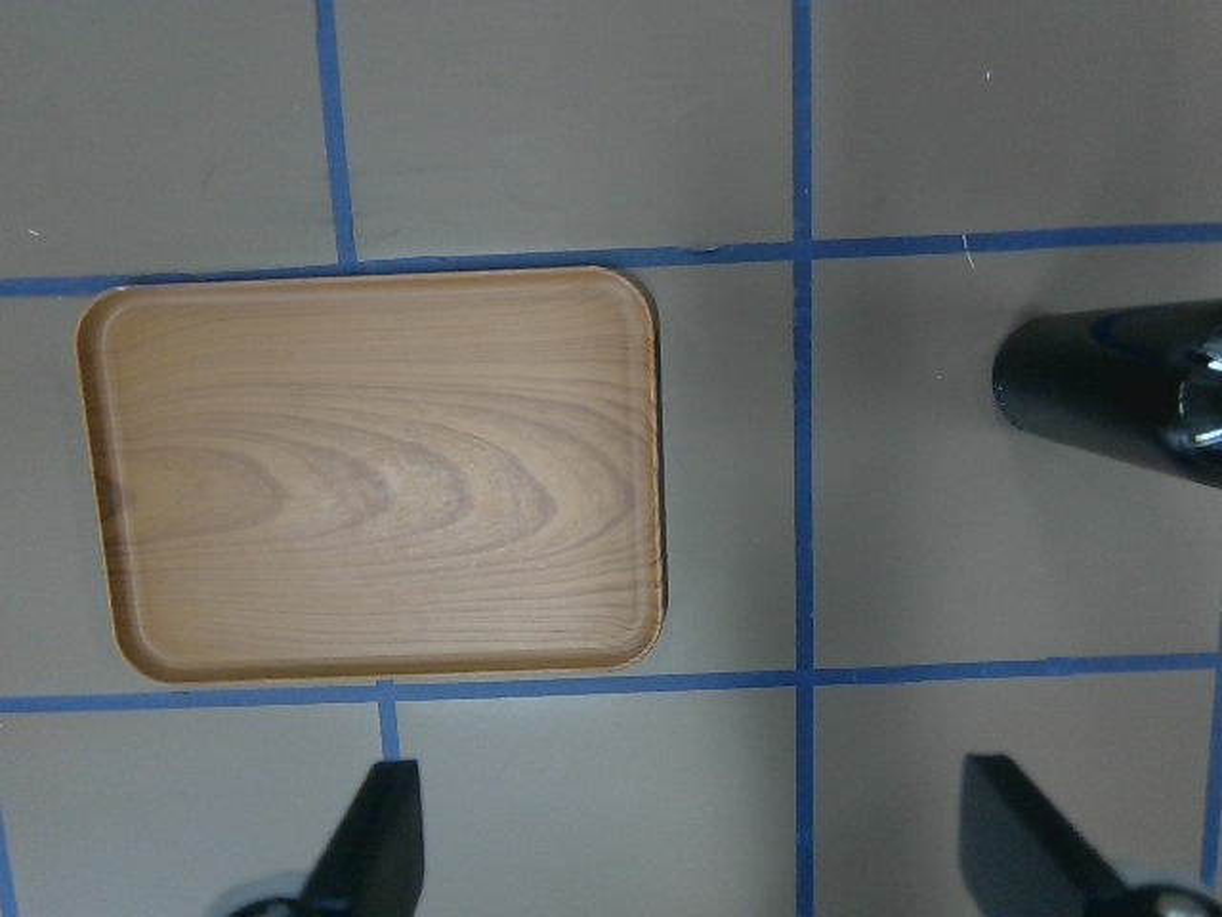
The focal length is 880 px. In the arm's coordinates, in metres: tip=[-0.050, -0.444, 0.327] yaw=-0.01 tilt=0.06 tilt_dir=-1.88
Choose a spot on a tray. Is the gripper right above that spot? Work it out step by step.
Tray: at (367, 476)
Going straight down, the gripper lands at: (648, 470)
Error right in the picture ~ -0.156 m
Error up in the picture ~ -0.004 m
Picture right, in the arm's axes = (cos(yaw), sin(yaw)) = (cos(-0.01), sin(-0.01)) = (1.000, -0.010)
Picture up, in the arm's axes = (-sin(yaw), cos(yaw)) = (0.010, 1.000)
Move = error right * picture right + error up * picture up = -0.156 * (1.000, -0.010) + (-0.004) * (0.010, 1.000) = (-0.156, -0.002) m
Goal = tip + move = (-0.050, -0.444) + (-0.156, -0.002) = (-0.206, -0.446) m
Length of the move = sqrt((-0.156)**2 + (-0.002)**2) = 0.156 m
Lined up (within 0.02 m)? 0.156 >= 0.02, so no
